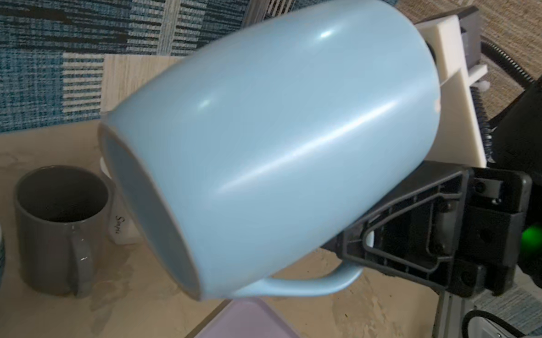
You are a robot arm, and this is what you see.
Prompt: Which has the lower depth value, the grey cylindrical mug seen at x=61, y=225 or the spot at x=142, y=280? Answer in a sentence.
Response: In this photo, of the grey cylindrical mug seen at x=61, y=225 and the spot at x=142, y=280, the one closer to the camera is the grey cylindrical mug seen at x=61, y=225.

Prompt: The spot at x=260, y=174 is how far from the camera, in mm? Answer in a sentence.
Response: The spot at x=260, y=174 lies at roughly 80 millimeters from the camera.

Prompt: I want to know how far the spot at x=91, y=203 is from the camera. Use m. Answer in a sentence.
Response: The spot at x=91, y=203 appears at a camera distance of 0.357 meters.

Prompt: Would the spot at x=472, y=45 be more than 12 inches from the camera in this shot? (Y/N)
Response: N

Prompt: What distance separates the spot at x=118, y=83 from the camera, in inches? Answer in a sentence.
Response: From the viewpoint of this photo, the spot at x=118, y=83 is 25.1 inches away.

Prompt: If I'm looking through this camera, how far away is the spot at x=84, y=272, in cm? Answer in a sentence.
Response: The distance from the camera to the spot at x=84, y=272 is 29.1 centimeters.

